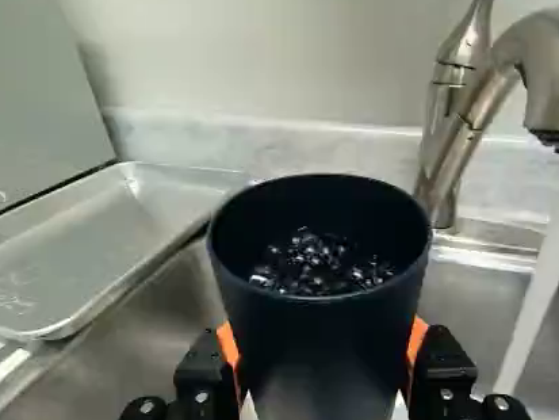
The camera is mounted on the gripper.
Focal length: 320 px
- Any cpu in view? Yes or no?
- No.
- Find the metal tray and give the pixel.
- column 16, row 282
